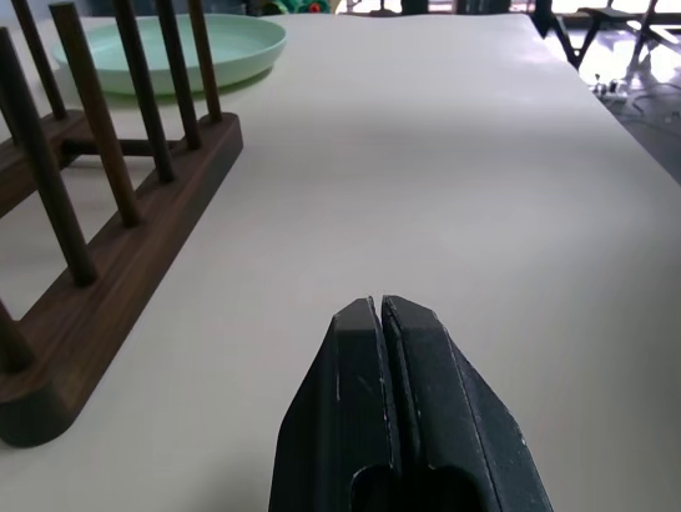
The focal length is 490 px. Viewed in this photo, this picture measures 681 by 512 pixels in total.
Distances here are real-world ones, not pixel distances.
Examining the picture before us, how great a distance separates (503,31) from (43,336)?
547 millimetres

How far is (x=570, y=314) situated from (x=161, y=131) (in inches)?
7.33

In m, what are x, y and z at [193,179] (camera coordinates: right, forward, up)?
(-0.072, 0.241, 0.038)

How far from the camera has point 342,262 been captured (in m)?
0.205

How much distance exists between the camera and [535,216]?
23.2 centimetres

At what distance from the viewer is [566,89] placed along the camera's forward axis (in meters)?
0.380

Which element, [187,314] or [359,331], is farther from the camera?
[187,314]

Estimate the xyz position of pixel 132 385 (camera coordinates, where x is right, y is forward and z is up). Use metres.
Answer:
(-0.067, 0.155, -0.042)

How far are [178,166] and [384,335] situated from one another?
198 millimetres

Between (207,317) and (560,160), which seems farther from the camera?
(560,160)

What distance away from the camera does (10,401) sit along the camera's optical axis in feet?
0.427

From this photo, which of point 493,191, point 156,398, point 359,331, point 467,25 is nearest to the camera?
point 359,331

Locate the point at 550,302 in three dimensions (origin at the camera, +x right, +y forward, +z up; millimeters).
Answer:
(78, 182, -17)

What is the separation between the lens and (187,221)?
0.223m

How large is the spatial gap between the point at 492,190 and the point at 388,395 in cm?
20.4

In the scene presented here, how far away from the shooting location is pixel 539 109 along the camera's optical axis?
0.347 m

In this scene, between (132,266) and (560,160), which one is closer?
(132,266)

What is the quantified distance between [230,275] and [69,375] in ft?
0.242

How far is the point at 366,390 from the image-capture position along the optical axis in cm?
6.8

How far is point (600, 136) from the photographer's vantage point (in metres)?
0.309

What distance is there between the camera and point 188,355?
164 millimetres

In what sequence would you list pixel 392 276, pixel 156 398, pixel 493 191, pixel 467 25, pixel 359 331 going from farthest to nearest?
pixel 467 25 → pixel 493 191 → pixel 392 276 → pixel 156 398 → pixel 359 331

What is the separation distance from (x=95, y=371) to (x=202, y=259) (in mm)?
69
